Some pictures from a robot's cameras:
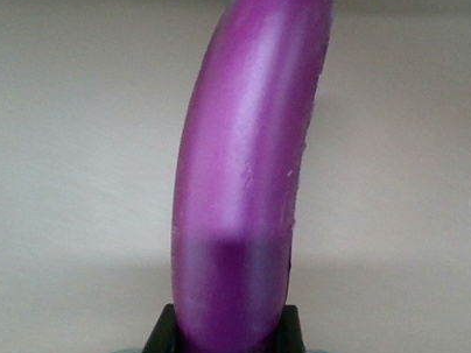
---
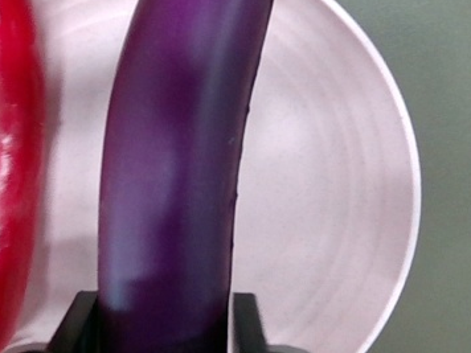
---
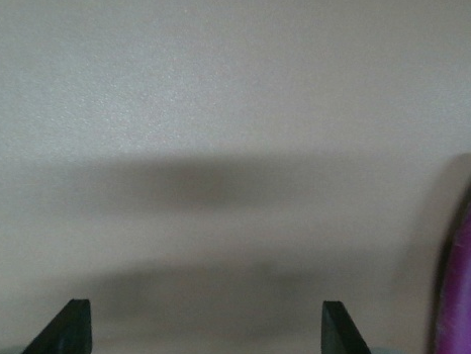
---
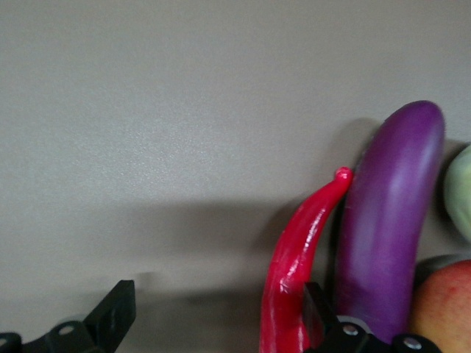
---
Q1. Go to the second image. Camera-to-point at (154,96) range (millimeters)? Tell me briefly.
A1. Depth: 118 mm.

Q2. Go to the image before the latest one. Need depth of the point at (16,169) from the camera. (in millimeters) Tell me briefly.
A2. 204 mm or so.

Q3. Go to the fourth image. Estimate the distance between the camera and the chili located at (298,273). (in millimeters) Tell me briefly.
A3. Estimated at 149 mm.

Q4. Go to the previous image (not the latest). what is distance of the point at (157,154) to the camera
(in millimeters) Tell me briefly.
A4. Somewhere near 215 mm.

